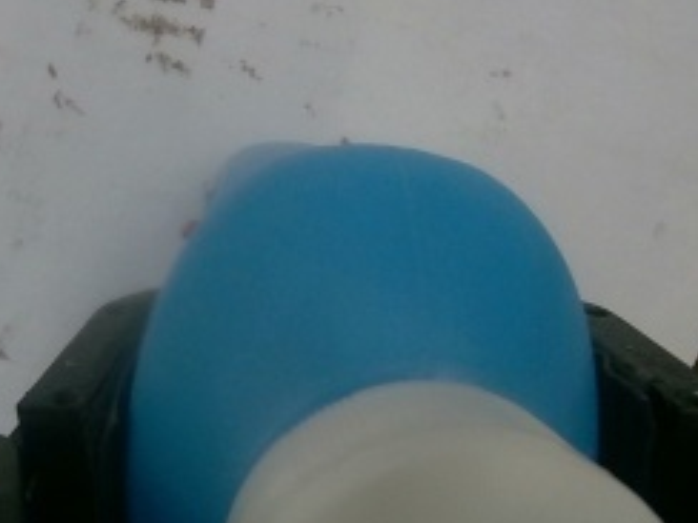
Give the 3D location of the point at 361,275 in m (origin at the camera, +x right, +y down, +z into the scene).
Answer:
(0.001, 0.002, 0.078)

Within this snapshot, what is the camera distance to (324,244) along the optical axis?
0.081 m

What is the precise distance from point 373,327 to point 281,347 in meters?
0.011

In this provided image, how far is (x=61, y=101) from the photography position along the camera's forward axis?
20.0 centimetres

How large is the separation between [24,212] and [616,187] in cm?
21.4

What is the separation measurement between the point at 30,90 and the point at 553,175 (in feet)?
0.610

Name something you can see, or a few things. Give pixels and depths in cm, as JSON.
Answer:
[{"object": "blue bottle", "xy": [367, 304], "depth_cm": 7.6}]

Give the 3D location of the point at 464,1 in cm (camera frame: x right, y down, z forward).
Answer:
(3.9, -8.9, 22.2)

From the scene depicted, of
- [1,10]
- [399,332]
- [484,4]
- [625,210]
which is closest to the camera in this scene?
[399,332]

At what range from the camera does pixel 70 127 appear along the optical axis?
20.1 centimetres

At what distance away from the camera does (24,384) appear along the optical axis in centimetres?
21.0

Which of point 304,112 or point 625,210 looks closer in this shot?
point 304,112

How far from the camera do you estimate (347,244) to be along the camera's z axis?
0.266ft

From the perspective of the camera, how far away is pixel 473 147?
231 millimetres

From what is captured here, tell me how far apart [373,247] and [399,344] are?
0.046ft

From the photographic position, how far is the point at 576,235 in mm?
244

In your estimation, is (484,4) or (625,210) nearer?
(484,4)

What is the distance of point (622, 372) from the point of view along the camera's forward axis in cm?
8.8
